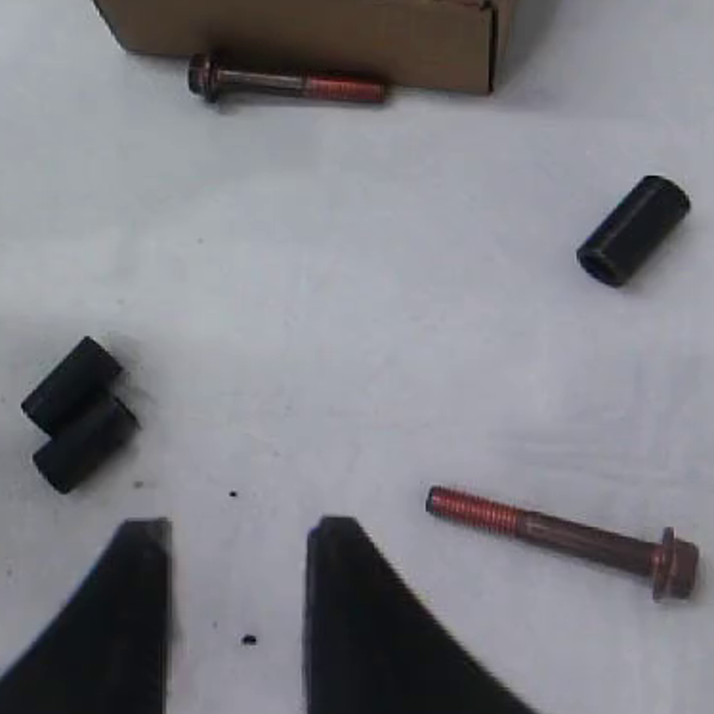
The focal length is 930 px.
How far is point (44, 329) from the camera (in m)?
0.335
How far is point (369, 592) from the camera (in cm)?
9.0
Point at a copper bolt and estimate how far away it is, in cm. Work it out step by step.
Location: (212, 77)
Endpoints: (187, 77), (380, 80)
Apparent span = √((380 − 187)² + (80 − 77)²) = 193 px
Actual span ≈ 7.0 cm
Distance = focal length × actual span / apparent span = 930 × 7.0 / 193 = 33.7 cm
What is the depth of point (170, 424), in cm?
31.2
